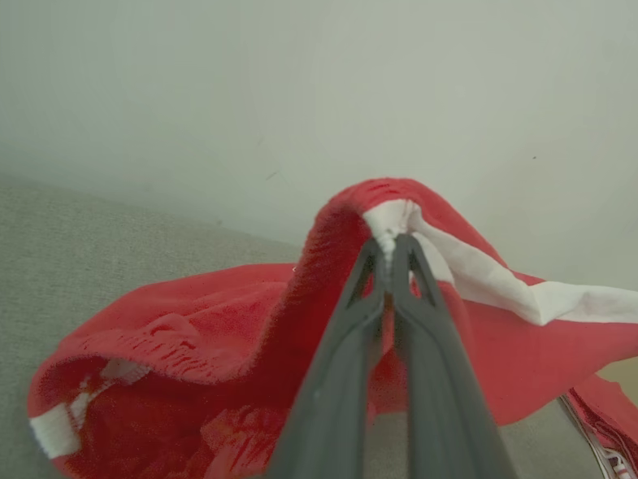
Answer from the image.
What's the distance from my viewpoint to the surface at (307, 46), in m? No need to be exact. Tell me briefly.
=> It's about 0.46 metres away.
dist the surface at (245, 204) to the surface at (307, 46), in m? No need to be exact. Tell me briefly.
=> Best guess: 0.22 metres.
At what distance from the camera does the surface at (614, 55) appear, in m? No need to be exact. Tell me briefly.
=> 0.55 metres, roughly.
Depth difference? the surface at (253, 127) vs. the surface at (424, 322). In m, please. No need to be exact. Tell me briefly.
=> Around 0.43 metres, I think.
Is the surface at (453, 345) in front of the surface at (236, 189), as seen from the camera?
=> Yes.
